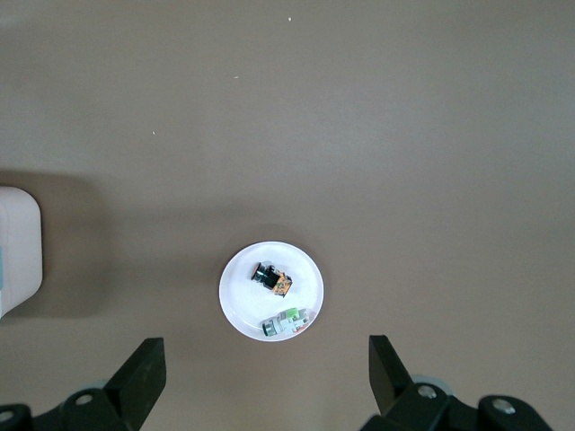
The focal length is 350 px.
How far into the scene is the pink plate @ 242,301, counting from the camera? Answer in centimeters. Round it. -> 63 cm
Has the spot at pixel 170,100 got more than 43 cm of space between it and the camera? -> yes
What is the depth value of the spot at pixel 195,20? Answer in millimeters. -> 565 mm
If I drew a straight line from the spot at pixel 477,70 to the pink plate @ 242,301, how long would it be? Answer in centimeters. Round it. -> 58 cm
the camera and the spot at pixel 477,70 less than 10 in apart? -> no
